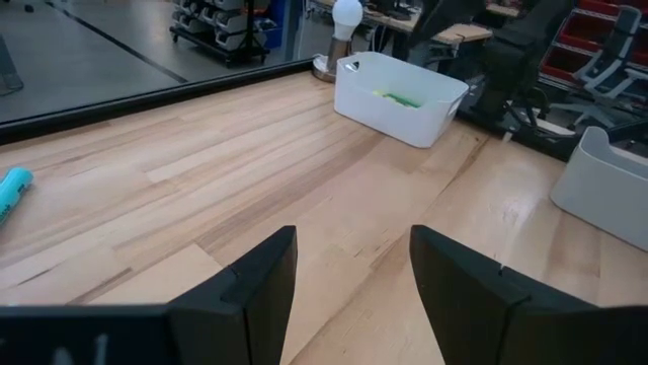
the white bin @ x=386, y=75 width across (centimeters): 19.3
the white bin @ x=386, y=75 depth estimate (centimeters): 61.3
